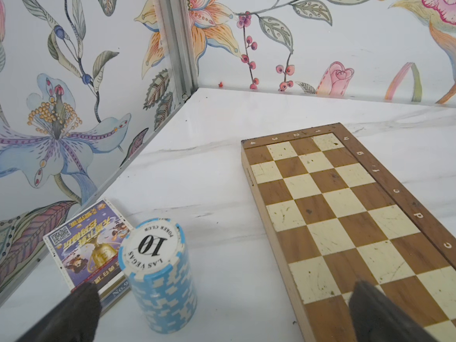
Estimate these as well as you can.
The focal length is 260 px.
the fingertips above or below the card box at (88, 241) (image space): Below
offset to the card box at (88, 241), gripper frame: Left: 11.5 cm, then down: 7.6 cm, then forward: 10.2 cm
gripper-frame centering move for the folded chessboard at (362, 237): Right: 9.8 cm, then down: 5.1 cm
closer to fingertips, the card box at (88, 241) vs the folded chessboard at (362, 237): The folded chessboard
